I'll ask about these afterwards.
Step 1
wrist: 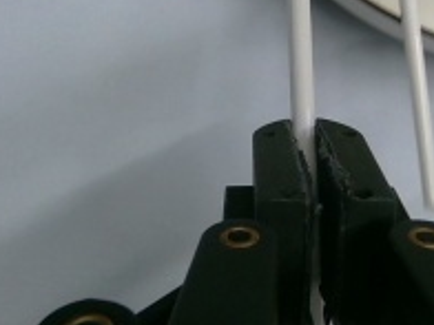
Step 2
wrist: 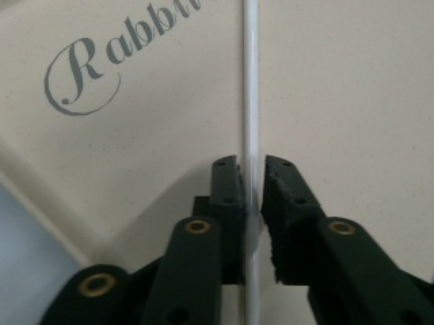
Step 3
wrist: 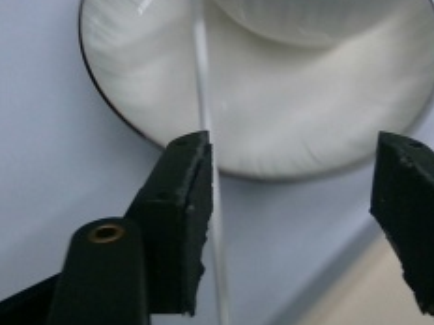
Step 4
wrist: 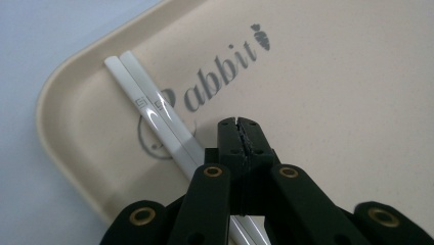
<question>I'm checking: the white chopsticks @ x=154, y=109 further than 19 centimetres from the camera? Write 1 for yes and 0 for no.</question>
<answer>0</answer>
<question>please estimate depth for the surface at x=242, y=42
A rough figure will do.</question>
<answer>14 centimetres.</answer>
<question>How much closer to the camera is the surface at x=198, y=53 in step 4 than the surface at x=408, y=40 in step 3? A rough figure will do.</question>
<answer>7 centimetres.</answer>
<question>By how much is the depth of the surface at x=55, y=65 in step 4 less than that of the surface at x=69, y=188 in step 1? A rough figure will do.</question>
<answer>3 centimetres.</answer>
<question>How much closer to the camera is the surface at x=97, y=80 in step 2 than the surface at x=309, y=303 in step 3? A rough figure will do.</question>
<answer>4 centimetres.</answer>
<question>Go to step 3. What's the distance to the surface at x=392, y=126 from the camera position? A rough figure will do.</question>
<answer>18 centimetres.</answer>
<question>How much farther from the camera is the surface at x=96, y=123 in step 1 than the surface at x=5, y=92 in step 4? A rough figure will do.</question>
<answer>5 centimetres.</answer>
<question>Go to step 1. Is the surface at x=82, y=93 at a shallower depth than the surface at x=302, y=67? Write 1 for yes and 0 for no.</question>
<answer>0</answer>
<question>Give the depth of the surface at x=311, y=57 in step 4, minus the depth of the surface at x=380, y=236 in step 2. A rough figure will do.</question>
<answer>2 centimetres.</answer>
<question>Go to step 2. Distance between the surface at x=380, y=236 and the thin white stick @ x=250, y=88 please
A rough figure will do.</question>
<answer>9 centimetres.</answer>
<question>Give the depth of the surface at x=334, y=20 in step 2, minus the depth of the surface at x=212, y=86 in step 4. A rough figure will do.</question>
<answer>3 centimetres.</answer>
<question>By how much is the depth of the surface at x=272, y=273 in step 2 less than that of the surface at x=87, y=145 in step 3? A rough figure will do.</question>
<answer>11 centimetres.</answer>
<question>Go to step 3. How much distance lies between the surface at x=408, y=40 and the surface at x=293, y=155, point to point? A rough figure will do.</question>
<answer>9 centimetres.</answer>
